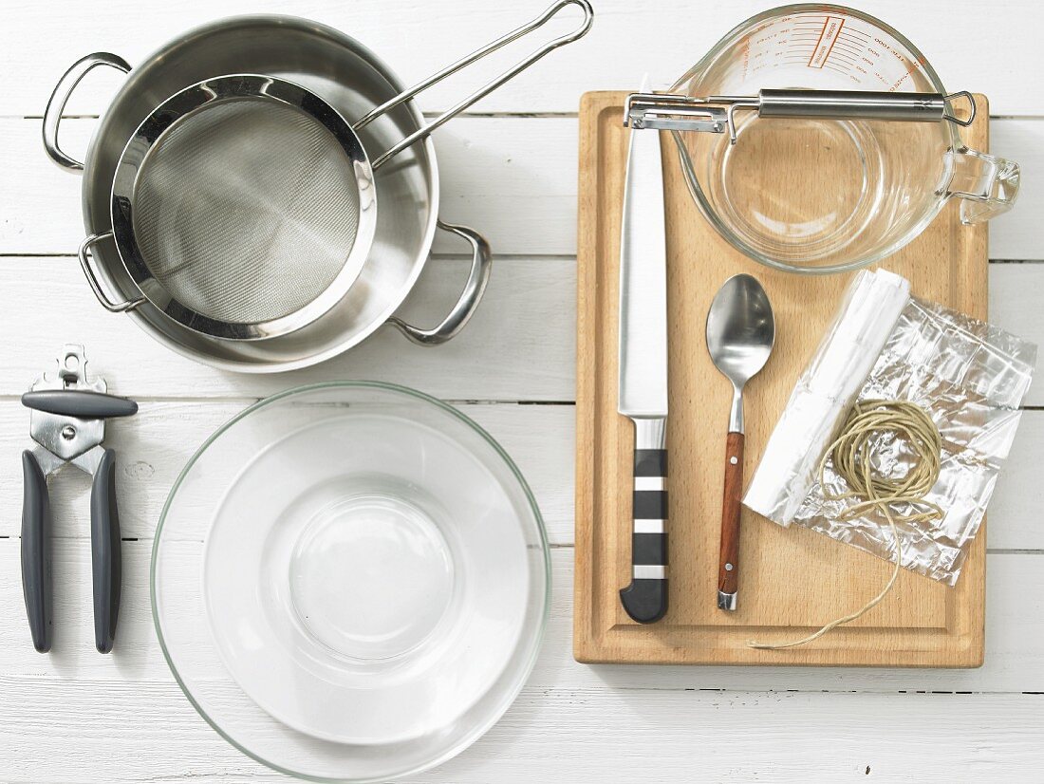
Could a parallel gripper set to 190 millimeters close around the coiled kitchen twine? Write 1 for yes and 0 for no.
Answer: 1
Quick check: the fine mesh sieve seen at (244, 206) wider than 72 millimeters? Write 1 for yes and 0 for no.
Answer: 1
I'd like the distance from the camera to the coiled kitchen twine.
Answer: 792 millimeters.
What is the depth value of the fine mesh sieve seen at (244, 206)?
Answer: 785 millimeters.
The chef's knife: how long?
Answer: 305 millimeters.
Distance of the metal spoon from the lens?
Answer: 797 millimeters.
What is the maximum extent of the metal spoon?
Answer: 207 millimeters.
